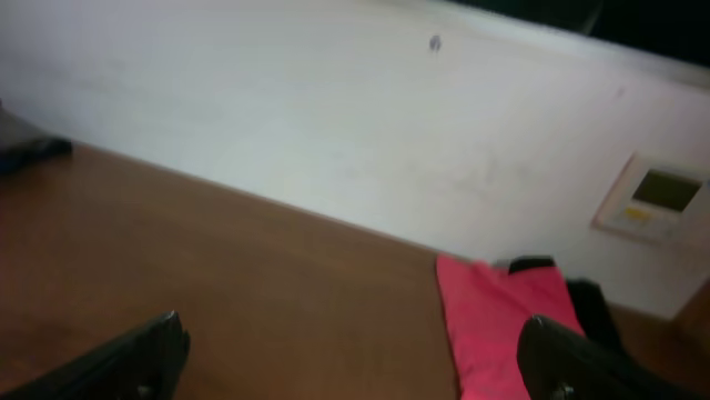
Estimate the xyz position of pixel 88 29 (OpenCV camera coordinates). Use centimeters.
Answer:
(-45.2, -29.0, 61.1)

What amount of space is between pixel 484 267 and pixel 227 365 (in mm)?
418

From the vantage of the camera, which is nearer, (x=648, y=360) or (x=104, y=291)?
(x=104, y=291)

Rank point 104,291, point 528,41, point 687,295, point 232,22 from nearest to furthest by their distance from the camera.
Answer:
point 104,291 < point 528,41 < point 232,22 < point 687,295

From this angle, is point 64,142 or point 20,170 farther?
point 64,142

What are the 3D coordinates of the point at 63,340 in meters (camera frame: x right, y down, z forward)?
(-0.275, 0.135, 0.340)

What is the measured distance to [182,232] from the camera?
529 millimetres

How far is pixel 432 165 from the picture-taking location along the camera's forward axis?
1.965ft

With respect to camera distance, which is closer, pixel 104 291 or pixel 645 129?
pixel 104 291

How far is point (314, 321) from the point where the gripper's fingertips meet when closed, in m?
0.362

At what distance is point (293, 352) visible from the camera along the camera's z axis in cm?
38.9

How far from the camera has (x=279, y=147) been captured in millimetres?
635

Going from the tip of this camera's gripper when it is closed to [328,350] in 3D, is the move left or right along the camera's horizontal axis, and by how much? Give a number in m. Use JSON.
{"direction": "left", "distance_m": 0.025}

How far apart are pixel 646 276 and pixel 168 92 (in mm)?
888

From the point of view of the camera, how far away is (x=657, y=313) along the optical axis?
0.635m

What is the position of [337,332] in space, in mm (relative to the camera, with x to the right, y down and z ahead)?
(-17, 160, 430)

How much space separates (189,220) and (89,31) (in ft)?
1.242

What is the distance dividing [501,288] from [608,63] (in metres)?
0.356

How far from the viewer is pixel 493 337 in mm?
471

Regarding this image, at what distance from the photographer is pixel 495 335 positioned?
0.474 metres

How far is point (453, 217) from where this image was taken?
631 mm

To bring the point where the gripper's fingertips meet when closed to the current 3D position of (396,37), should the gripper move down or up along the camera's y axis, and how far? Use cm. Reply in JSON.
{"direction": "up", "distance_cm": 27.4}

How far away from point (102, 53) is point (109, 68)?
2.5 centimetres

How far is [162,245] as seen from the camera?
1.626ft

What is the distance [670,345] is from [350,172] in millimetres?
586

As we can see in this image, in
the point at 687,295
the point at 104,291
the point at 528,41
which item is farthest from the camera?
the point at 687,295

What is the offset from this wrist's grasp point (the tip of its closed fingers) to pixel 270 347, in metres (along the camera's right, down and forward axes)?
(-0.088, 0.125, 0.293)
